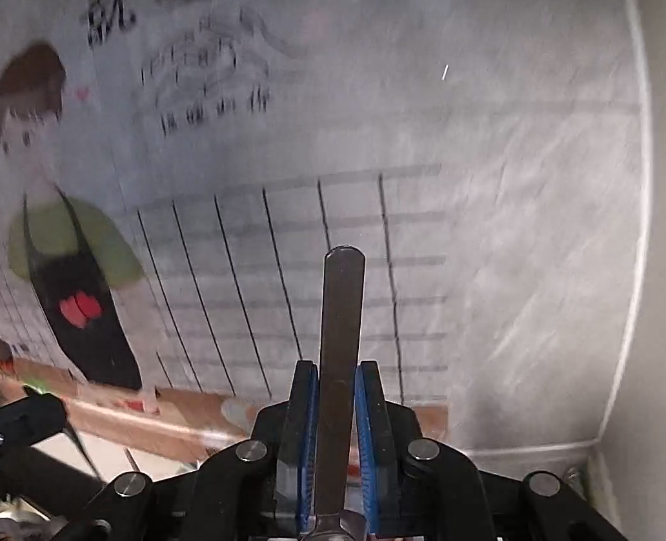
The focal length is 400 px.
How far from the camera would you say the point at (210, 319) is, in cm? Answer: ~33.5 cm
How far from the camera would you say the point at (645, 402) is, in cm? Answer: ~20.6 cm
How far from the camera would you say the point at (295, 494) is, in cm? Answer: ~7.1 cm
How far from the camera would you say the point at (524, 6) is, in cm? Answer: ~17.8 cm
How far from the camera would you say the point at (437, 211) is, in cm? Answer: ~24.8 cm
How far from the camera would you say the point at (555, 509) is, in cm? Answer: ~6.0 cm
